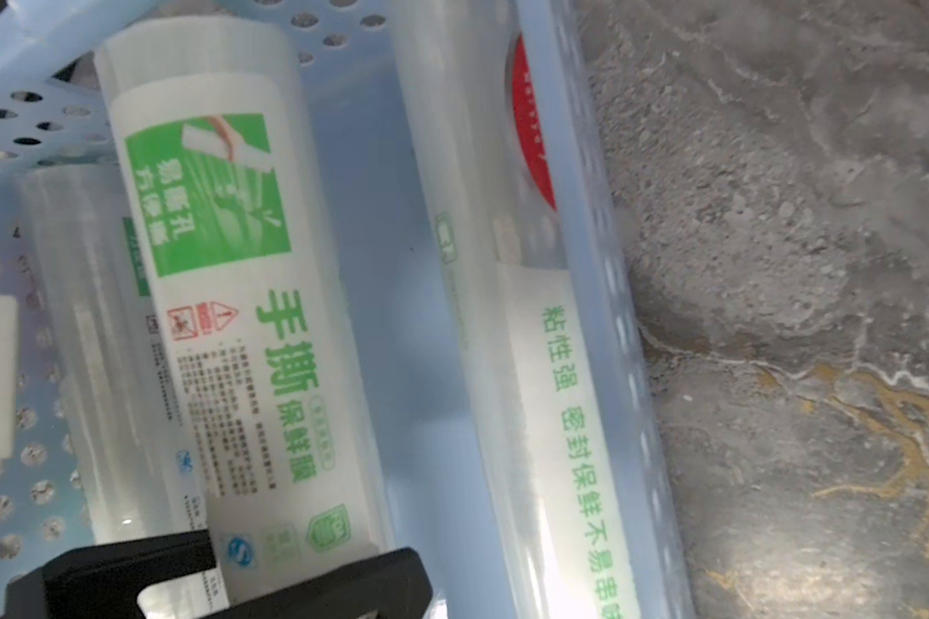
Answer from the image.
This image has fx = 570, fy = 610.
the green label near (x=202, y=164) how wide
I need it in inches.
The real-world width of the green label near (x=202, y=164) is close to 1.2 inches.

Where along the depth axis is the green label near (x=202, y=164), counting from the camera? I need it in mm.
From where the picture was taken, the green label near (x=202, y=164) is about 130 millimetres away.

